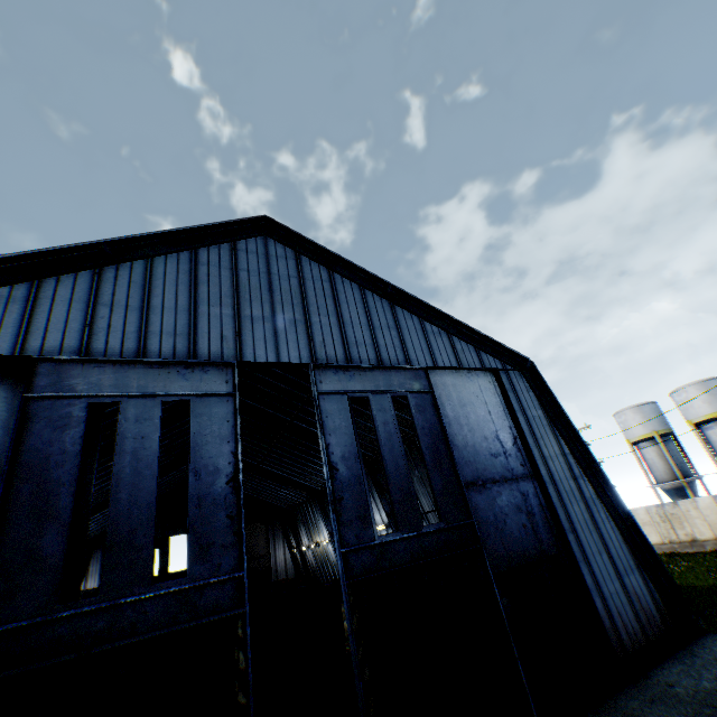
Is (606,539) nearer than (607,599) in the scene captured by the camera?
No

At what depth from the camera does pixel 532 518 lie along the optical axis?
1246cm

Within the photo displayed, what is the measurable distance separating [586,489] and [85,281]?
61.7 ft

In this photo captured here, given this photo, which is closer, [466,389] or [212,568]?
[212,568]

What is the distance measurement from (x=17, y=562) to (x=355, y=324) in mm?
10622

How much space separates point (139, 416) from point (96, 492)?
26.2 m

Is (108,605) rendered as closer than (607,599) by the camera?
Yes

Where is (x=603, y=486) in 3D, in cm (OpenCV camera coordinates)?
(995, 522, 1458)

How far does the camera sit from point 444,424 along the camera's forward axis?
41.4 feet

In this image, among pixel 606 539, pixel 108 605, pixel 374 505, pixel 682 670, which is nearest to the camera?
pixel 108 605

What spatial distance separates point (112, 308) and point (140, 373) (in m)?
2.27

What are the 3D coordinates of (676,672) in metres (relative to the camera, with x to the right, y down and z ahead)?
(9.36, 9.27, 10.57)

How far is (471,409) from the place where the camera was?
13.8 m

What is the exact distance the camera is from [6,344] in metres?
8.59

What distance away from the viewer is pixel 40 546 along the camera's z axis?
7031mm

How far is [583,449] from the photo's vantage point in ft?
49.4

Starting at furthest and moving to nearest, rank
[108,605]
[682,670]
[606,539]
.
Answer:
[606,539], [682,670], [108,605]

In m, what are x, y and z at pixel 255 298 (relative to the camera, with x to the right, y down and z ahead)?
(-3.50, -2.05, 12.25)

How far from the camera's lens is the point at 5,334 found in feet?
28.5

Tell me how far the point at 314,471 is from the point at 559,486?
25.0 meters

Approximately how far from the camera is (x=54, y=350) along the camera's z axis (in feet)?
29.4

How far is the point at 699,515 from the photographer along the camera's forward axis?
2767 centimetres

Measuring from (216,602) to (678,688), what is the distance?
1254 centimetres
